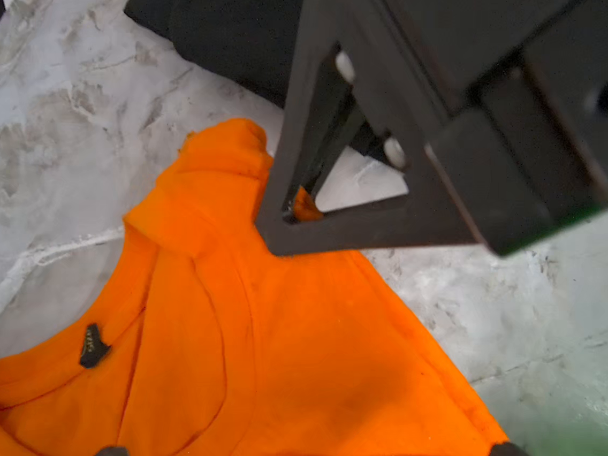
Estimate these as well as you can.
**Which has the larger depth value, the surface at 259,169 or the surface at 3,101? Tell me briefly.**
Probably the surface at 3,101.

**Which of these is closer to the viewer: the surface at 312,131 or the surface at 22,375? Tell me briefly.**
The nearer one is the surface at 312,131.

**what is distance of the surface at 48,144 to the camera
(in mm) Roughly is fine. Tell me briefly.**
About 230 mm.

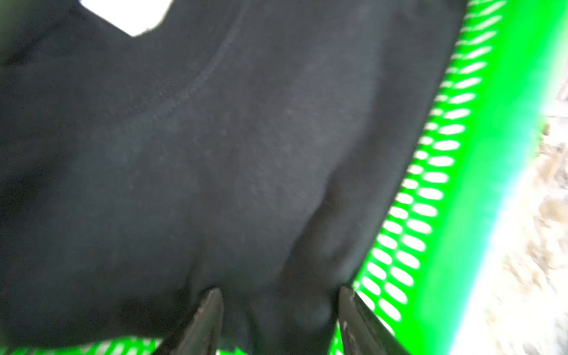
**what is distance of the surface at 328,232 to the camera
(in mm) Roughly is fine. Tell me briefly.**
About 97 mm.

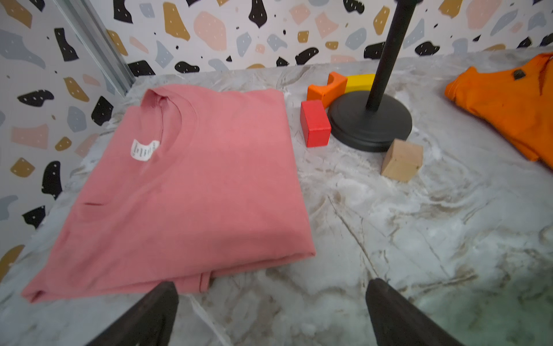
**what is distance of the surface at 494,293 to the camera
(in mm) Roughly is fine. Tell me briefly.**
About 154 mm.

